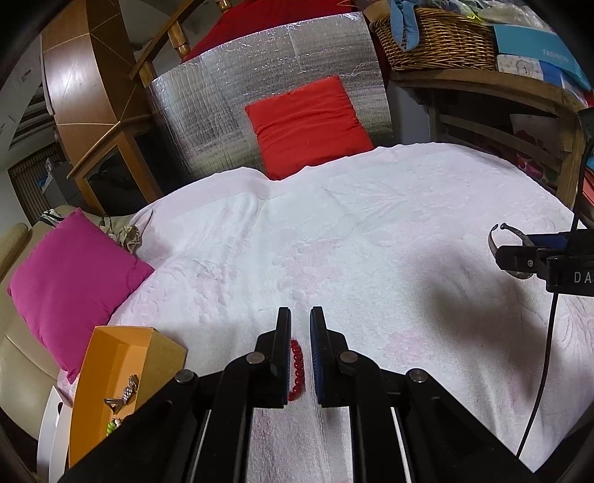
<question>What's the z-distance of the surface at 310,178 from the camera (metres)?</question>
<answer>0.574</answer>
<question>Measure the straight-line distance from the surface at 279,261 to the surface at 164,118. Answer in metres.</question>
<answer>0.941</answer>
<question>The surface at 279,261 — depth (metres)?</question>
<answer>0.345</answer>
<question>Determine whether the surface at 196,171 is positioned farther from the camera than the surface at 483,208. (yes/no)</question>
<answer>Yes.</answer>
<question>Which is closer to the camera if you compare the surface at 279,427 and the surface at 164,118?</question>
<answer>surface at 279,427</answer>
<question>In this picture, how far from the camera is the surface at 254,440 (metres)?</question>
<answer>0.162</answer>
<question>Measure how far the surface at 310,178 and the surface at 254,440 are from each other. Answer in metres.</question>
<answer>0.564</answer>
